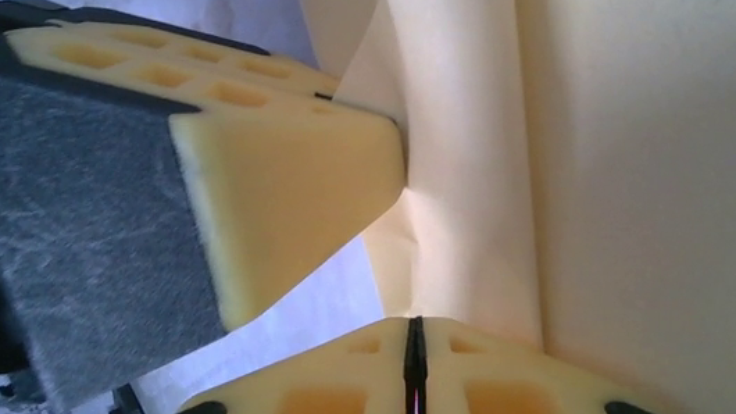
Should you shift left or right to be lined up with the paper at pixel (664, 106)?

Right.

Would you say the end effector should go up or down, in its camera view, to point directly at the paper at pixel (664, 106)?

Up.

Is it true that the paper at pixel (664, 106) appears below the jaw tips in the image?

No.

